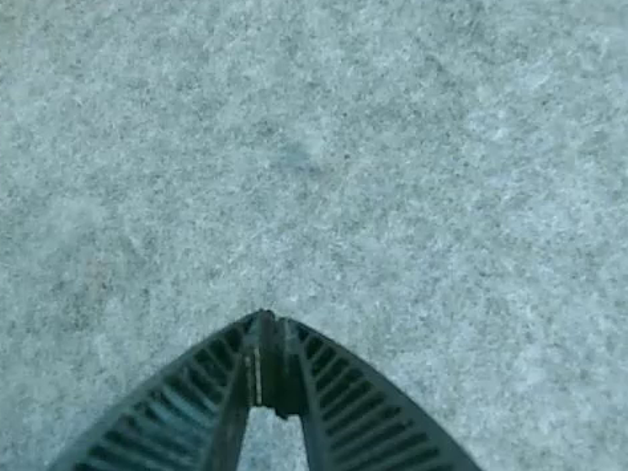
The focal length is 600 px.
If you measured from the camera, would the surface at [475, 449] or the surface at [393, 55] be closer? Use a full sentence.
Between the surface at [475, 449] and the surface at [393, 55], the one that comes first in depth is the surface at [475, 449].

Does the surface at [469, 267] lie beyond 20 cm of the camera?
No.

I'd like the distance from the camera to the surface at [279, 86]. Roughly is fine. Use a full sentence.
The camera is separated from the surface at [279, 86] by 19 cm.

